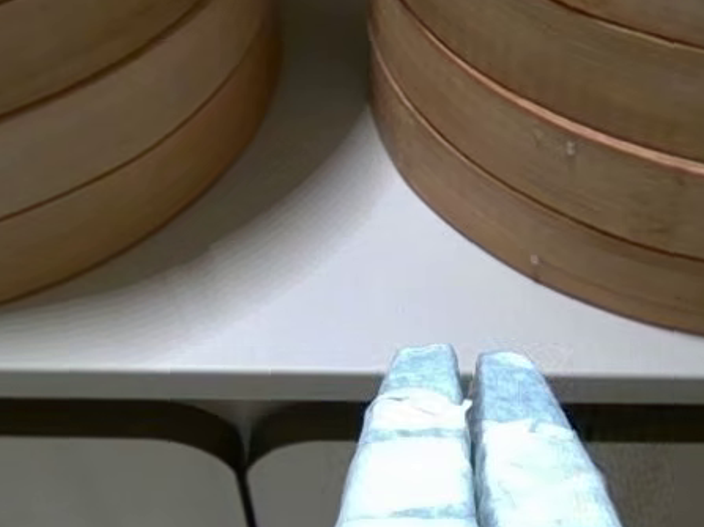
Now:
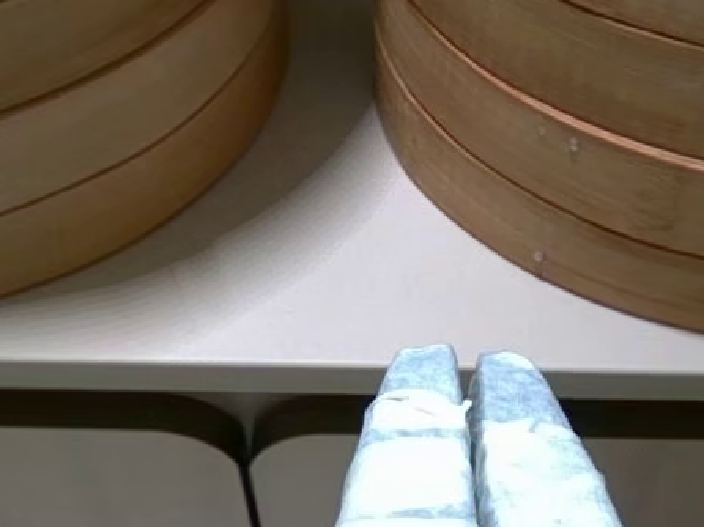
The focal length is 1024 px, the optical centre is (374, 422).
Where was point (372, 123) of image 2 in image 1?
[367, 127]
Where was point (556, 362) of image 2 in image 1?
[553, 367]
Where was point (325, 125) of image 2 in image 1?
[319, 129]
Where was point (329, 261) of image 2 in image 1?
[325, 267]
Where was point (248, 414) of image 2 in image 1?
[244, 422]
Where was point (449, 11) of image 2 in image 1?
[443, 14]
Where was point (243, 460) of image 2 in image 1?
[240, 467]
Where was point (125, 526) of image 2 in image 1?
out of view
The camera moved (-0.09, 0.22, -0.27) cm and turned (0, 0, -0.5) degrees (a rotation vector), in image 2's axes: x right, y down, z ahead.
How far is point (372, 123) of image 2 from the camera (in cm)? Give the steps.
Same point in image 1: (367, 127)
Lens distortion: small
With the camera's turn undone = (367, 127) rotated by (0, 0, 0.5) degrees = (370, 127)
Parallax in y = 127 - 123 = 4 px, too small to triangulate
Estimated depth ≈ 38.6 cm
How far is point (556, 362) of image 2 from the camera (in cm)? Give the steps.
Same point in image 1: (553, 367)
Lens distortion: small
With the camera's turn undone = (553, 367) rotated by (0, 0, 0.5) degrees = (553, 369)
Parallax in y = 369 - 362 = 7 px, too small to triangulate
Estimated depth ≈ 32.4 cm
